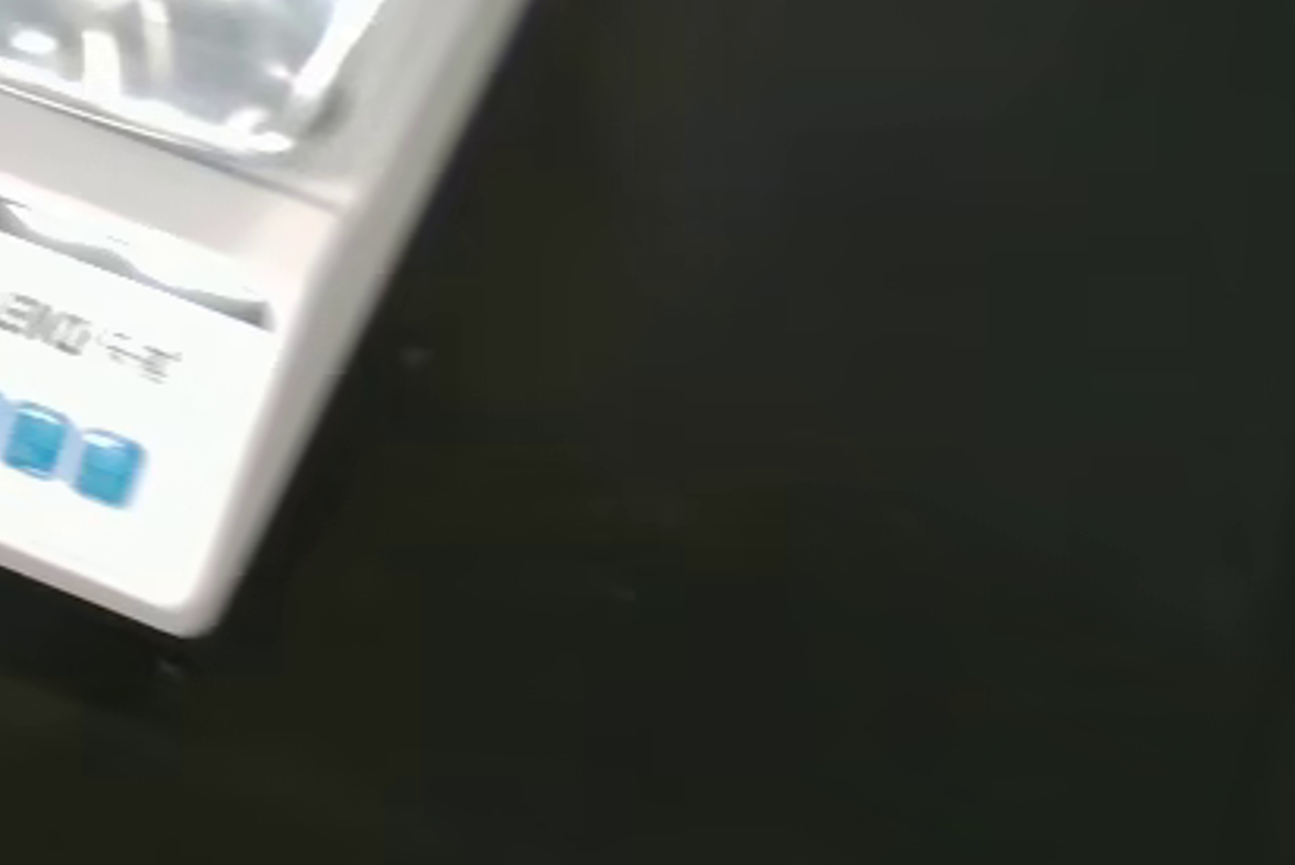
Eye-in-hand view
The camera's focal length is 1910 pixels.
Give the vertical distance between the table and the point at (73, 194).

56 mm

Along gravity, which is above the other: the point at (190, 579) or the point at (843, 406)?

the point at (190, 579)

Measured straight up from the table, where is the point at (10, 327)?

42 mm

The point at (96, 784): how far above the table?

0 mm

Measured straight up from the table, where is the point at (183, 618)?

19 mm

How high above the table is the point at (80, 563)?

23 mm

